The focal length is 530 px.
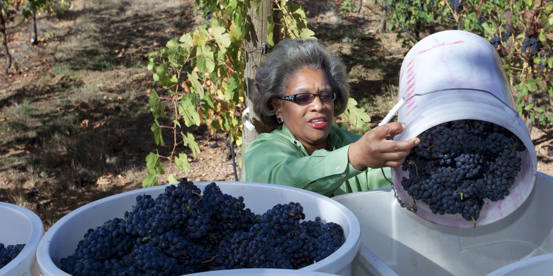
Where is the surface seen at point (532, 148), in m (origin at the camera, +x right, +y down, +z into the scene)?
(0.67, 0.03, 1.39)

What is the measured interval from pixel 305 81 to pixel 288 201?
2.67 feet

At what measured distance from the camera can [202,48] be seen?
100.0 inches

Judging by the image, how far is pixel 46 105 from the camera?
20.2ft

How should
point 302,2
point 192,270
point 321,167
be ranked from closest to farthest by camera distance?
1. point 192,270
2. point 321,167
3. point 302,2

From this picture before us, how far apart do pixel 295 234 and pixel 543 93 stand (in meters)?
5.54

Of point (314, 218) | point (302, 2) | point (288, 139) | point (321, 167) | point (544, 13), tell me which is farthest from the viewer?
point (302, 2)

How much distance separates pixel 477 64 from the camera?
1497mm

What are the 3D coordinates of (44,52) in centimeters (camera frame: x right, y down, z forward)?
(-359, -133, 823)

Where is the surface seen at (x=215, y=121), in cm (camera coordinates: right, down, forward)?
(-35, -9, 302)

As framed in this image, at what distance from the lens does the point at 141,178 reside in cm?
454

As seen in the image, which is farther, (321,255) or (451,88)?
(451,88)

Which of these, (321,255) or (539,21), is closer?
(321,255)

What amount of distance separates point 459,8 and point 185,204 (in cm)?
502

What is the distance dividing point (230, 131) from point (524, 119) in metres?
2.85

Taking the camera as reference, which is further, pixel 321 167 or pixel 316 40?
pixel 316 40

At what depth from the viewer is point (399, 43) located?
26.3 feet

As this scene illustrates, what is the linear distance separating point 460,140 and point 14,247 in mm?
1151

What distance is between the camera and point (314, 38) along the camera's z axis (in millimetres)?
2453

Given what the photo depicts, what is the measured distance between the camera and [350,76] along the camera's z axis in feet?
21.9

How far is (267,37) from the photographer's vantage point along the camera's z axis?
2.51 metres

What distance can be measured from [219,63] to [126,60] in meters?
5.35

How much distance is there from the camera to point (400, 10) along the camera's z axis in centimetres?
654
